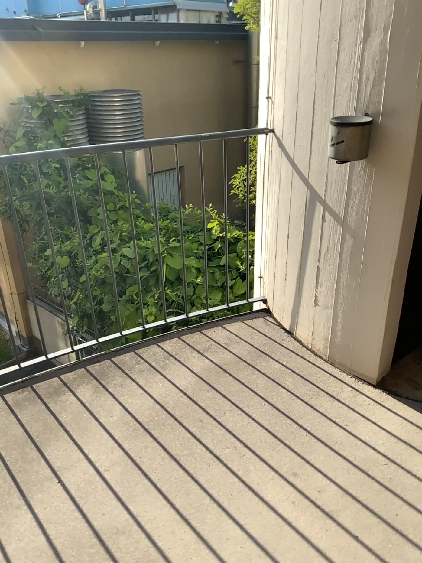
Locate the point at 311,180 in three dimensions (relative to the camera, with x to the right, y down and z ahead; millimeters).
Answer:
(457, -457, 2186)

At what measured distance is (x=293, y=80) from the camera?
2.15 metres

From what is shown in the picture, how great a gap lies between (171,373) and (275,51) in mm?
1595

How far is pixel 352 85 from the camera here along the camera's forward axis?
1857 mm

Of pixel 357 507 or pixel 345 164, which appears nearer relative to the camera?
pixel 357 507

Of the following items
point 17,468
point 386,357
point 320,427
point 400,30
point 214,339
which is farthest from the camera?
point 214,339

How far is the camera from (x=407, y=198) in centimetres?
186

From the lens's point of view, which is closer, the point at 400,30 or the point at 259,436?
the point at 400,30

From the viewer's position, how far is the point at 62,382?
7.40ft

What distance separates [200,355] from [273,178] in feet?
3.21

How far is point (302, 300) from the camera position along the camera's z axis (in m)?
2.45

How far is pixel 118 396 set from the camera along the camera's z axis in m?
2.17

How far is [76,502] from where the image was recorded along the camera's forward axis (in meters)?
1.67

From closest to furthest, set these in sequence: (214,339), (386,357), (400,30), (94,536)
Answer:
(94,536) < (400,30) < (386,357) < (214,339)

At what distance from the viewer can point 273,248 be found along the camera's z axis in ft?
8.46

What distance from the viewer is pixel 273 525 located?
5.18 ft

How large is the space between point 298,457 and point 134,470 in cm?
62

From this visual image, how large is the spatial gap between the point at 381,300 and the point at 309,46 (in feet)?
3.62

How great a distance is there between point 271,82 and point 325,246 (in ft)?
2.78

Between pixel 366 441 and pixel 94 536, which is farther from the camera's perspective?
pixel 366 441

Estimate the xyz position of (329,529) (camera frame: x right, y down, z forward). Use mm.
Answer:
(386, 806, 1560)

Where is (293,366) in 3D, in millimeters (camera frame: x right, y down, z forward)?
(401, 412, 2333)

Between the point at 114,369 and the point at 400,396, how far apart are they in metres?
1.34
